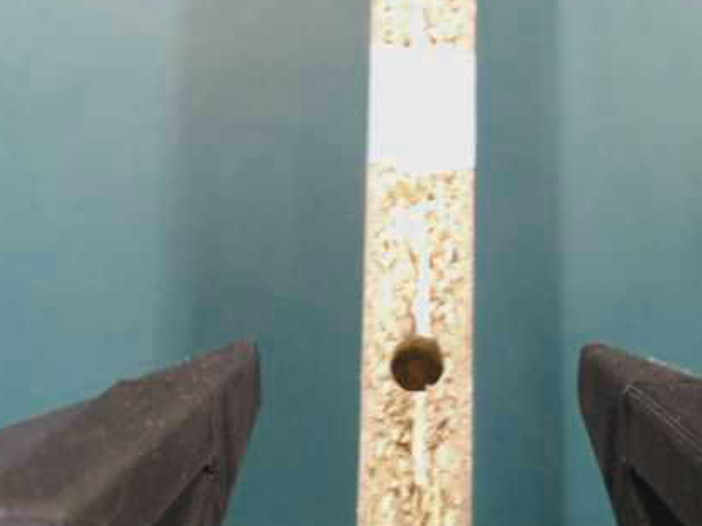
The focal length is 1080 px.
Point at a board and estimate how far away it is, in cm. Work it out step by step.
Position in the image: (418, 504)
Opposite edges: (364, 271), (472, 272)
Span in the image = sqrt((472 - 364)**2 + (272 - 271)**2) = 108 px
Real span ~ 1.6 cm
Distance from the camera = focal length * real span / span in the image = 1080 * 1.6 / 108 = 16.0 cm
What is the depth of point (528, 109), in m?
0.216
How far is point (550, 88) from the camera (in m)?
0.217
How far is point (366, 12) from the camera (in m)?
0.220
